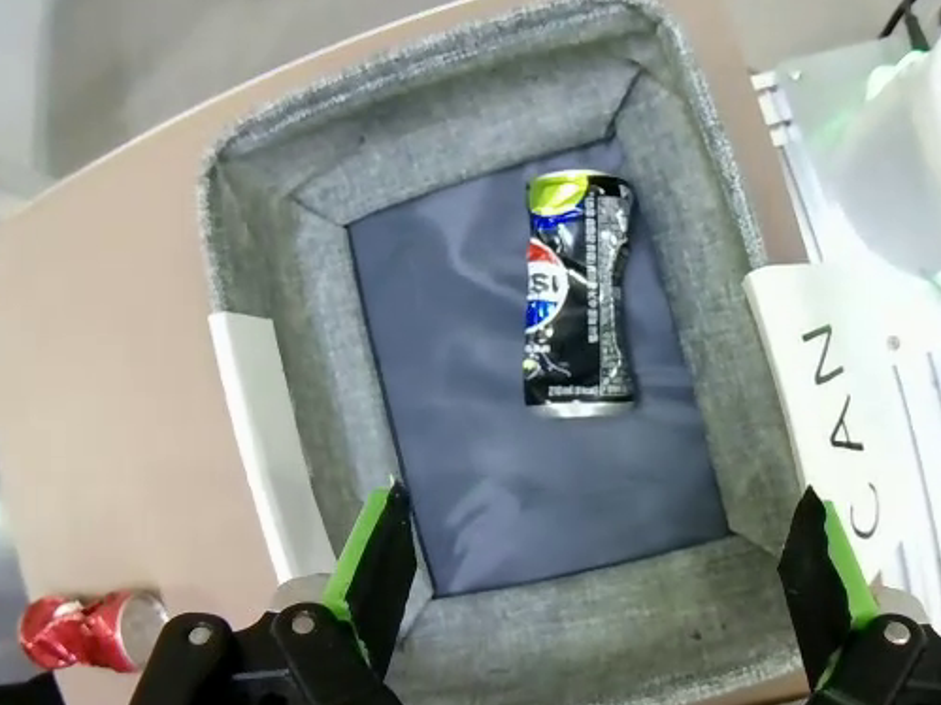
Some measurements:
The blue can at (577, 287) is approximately 0.043 metres in width.
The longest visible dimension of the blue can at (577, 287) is 0.108 metres.
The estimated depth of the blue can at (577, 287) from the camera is 0.307 metres.
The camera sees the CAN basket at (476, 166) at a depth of 0.351 metres.
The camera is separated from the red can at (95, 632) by 0.344 metres.
